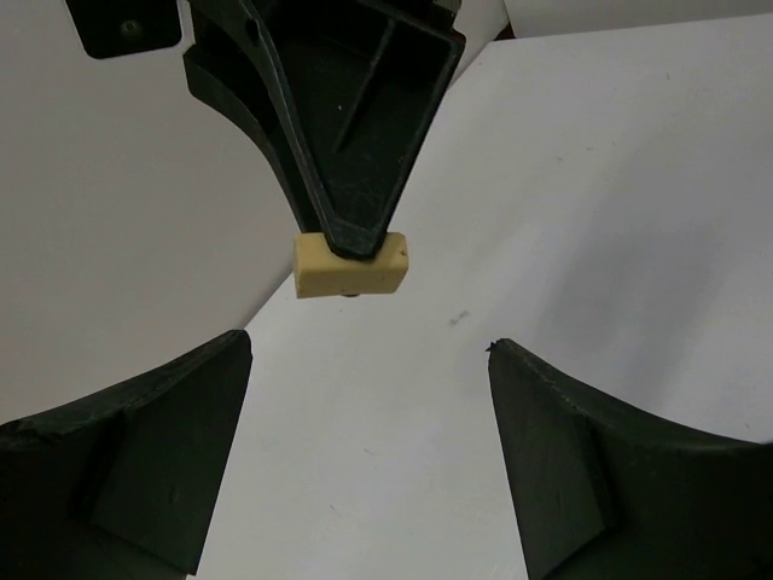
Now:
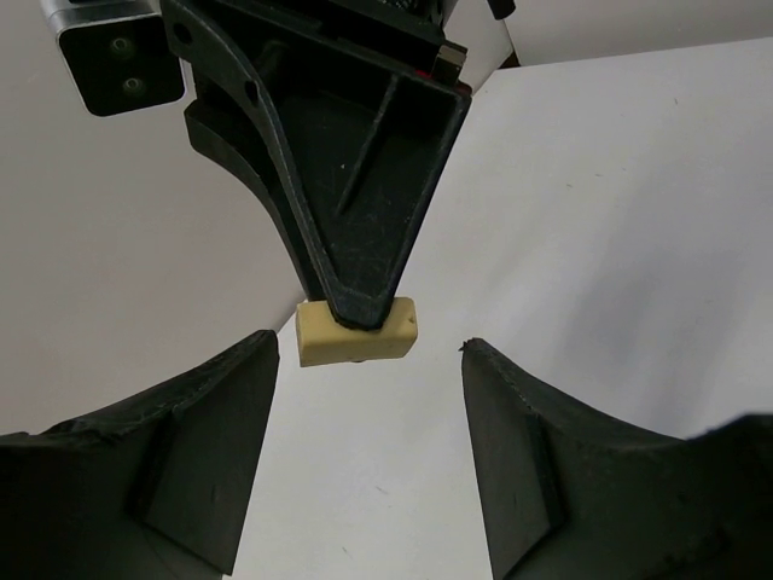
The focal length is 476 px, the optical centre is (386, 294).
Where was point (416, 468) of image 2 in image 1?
[402, 430]
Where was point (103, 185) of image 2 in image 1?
[91, 147]
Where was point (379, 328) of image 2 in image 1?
[373, 258]
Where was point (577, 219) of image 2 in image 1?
[566, 192]
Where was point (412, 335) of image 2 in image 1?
[403, 267]
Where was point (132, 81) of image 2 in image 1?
[129, 24]
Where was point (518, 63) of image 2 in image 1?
[513, 35]
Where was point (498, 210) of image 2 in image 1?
[488, 182]
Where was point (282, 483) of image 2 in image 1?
[271, 446]
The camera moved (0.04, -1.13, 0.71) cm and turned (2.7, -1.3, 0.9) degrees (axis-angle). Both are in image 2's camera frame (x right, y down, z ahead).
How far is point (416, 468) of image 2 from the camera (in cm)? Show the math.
In image 1: (402, 430)
Lens distortion: small
Corrected for the turn = (402, 430) rotated by (-2.7, 1.3, -0.9) degrees = (415, 454)
Shift in y = 454 - 468 = -14 px
Pixels from centre = 454 - 294 = 160 px
Depth = (focal length × move down - pixels from centre × move ahead) / shift = (476 × (-1.13) - 160 × 0.71) / (-14) = (-537.88 - 113.6) / (-14) = -651.48 / (-14) = 46.5 cm
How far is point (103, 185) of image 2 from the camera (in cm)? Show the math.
In image 1: (91, 147)
Lens distortion: small
Corrected for the turn = (91, 147) rotated by (-2.7, 1.3, -0.9) degrees = (107, 177)
Shift in y = 177 - 185 = -8 px, too small to triangulate
Depth ≈ 52.1 cm
